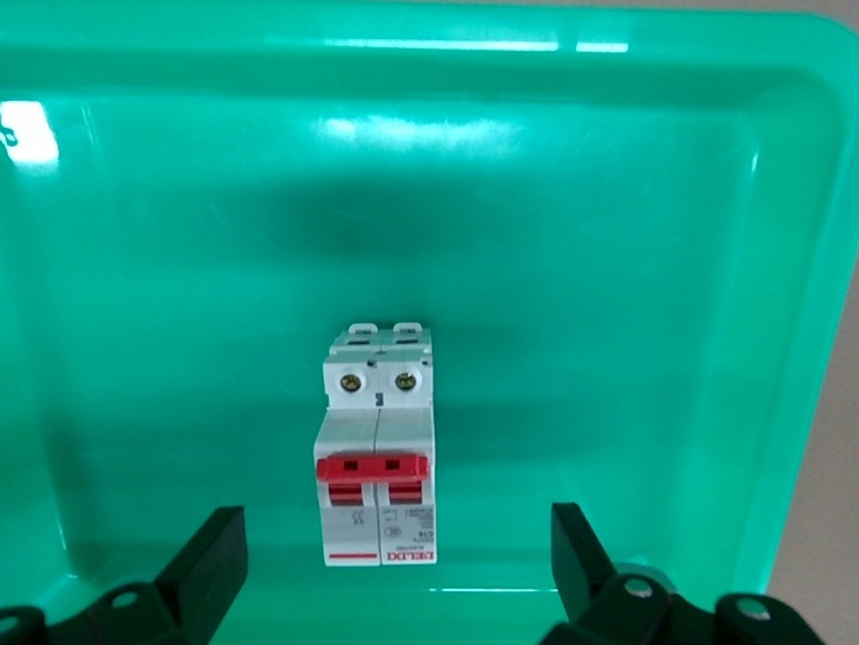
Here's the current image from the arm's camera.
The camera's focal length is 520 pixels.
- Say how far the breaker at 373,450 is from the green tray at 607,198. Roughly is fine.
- 5 inches.
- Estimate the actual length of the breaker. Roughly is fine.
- 3 inches.
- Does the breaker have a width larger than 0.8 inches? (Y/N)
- Y.
